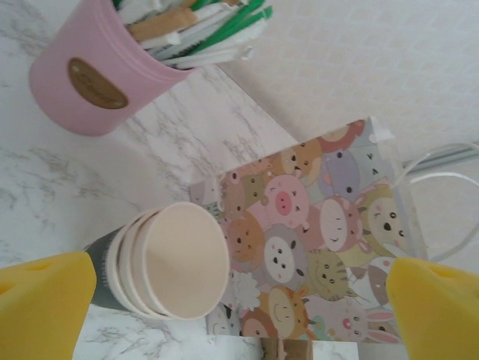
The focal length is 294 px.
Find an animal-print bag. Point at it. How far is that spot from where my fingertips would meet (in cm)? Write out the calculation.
Where the fingertips would meet: at (241, 270), depth ≈ 9.5 cm
Animal-print bag: at (322, 225), depth ≈ 29.9 cm
Forward = object depth - fingertip depth = 29.9 - 9.5 = 20.4 cm
Right of the fingertips ≈ 8.5 cm
Down from the fingertips ≈ 1.9 cm
Straight-line distance = √(forward² + right² + down²) = √(20.4² + 8.5² + 1.9²) = 22.2 cm
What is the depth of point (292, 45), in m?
0.572
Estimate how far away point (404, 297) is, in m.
0.086
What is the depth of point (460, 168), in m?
0.830
